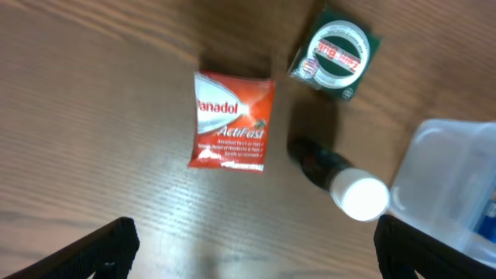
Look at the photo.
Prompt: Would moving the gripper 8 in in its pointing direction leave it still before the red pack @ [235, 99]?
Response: no

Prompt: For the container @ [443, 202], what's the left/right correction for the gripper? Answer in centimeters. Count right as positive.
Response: 16.4

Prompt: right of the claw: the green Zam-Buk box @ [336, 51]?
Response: yes

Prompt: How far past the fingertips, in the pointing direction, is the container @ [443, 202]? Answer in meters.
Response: 0.096

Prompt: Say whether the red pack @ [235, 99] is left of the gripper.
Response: yes

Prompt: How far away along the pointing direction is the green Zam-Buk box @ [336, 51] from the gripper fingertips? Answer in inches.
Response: 6.5

